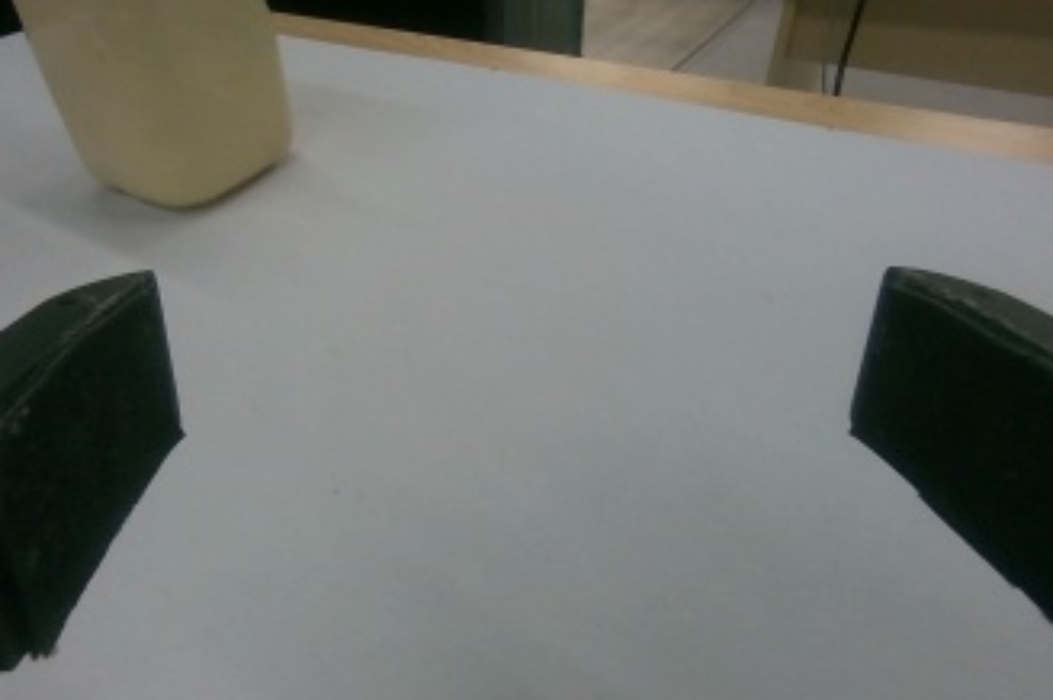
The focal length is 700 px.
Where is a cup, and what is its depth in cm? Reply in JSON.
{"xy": [142, 8], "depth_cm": 26.3}
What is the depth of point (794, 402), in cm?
21.2
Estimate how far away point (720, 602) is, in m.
0.164
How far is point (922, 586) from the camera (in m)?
0.164
